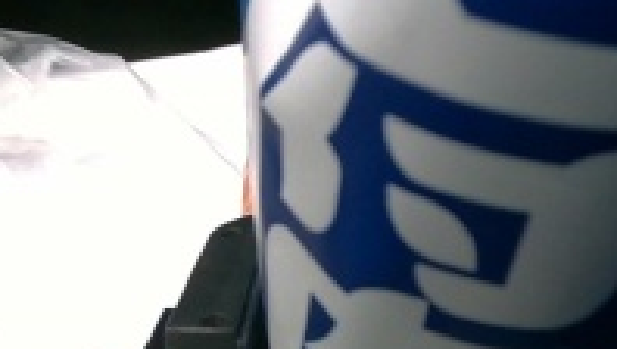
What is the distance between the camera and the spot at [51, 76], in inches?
17.6 inches.
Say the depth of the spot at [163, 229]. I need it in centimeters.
43.7 centimeters.
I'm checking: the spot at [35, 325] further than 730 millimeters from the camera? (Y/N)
N.
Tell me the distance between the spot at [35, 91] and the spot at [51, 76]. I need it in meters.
0.014 meters.
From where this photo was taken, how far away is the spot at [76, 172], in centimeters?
47.1 centimeters.
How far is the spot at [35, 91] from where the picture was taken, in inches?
17.6 inches.
